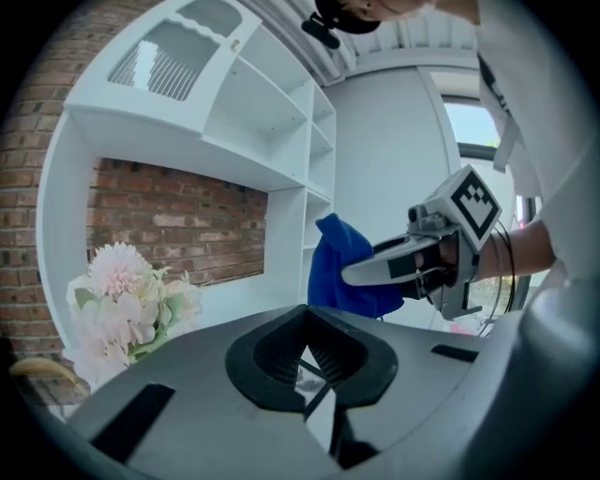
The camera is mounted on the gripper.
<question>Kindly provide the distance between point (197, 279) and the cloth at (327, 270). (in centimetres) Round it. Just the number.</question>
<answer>60</answer>
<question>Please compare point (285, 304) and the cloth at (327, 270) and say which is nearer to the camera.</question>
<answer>cloth at (327, 270)</answer>
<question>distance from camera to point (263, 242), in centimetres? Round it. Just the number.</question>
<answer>79</answer>
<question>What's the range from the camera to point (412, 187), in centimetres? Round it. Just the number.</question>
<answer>83</answer>
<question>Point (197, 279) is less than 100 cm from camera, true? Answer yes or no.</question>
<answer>yes</answer>
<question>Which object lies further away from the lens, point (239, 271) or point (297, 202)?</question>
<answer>point (239, 271)</answer>
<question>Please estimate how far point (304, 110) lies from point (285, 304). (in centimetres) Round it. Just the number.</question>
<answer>88</answer>
